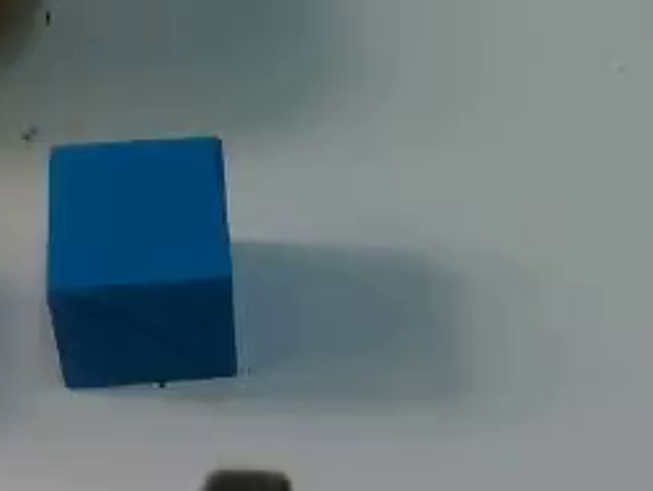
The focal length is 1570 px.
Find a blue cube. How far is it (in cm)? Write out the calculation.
Pixel: (140, 301)
Edge pixels: (130, 144), (146, 381)
Apparent size = sqrt((146 - 130)**2 + (381 - 144)**2) = 238 px
Actual size ~ 6.8 cm
Depth = focal length * actual size / apparent size = 1570 * 6.8 / 238 = 44.9 cm
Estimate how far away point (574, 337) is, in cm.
46.7
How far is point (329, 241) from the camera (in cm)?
48.9
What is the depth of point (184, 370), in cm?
45.0
